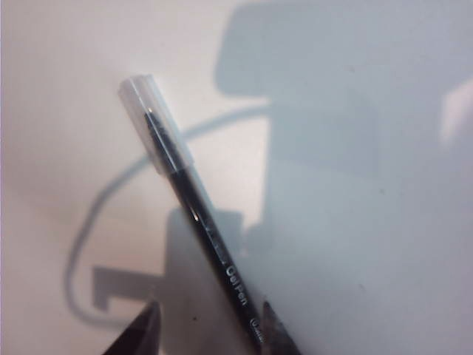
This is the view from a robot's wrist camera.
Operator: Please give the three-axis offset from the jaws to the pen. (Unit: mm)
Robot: left 18, up 24 and forward 46
